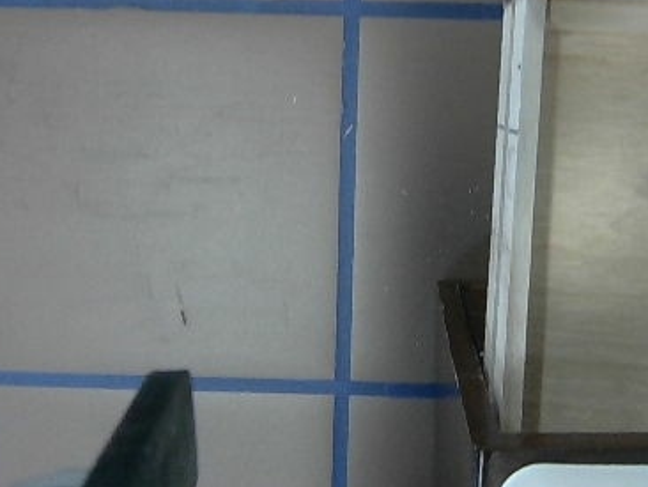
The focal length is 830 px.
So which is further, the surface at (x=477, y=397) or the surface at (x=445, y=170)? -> surface at (x=445, y=170)
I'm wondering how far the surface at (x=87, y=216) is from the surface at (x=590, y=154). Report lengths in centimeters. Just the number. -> 31.0
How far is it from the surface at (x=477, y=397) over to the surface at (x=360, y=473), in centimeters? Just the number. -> 22.7
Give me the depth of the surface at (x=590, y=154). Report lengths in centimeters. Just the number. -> 37.2
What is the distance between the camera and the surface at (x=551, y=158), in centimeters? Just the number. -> 37.4
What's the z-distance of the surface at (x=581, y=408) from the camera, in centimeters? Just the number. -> 39.4
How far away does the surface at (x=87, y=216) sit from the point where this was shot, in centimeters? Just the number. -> 52.5
